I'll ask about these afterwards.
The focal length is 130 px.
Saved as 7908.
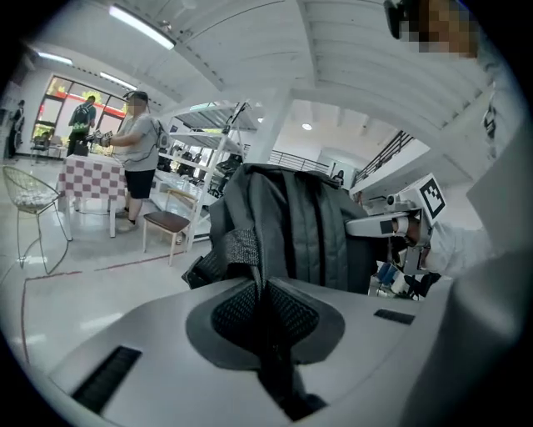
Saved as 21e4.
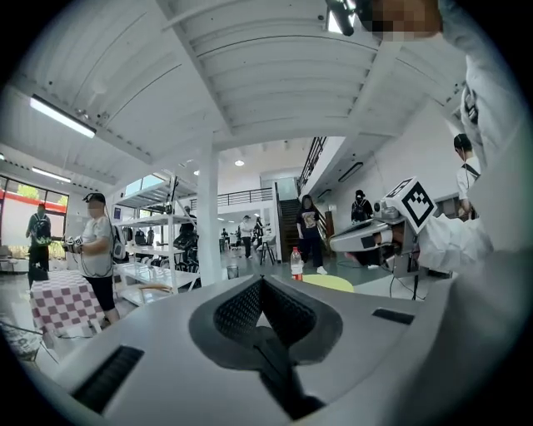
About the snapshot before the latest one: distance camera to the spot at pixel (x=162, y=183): 8 ft
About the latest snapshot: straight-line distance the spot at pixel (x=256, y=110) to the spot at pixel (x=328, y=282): 7 ft
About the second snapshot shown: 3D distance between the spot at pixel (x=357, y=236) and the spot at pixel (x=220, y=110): 6 ft
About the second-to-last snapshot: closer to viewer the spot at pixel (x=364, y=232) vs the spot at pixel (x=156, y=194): The spot at pixel (x=364, y=232)
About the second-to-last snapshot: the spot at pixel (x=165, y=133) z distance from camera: 4 ft
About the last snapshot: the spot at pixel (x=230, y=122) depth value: 5 ft
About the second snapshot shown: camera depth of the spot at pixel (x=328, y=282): 3 ft
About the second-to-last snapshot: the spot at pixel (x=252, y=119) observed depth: 5 ft
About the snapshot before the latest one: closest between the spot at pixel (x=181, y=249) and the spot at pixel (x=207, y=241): The spot at pixel (x=181, y=249)
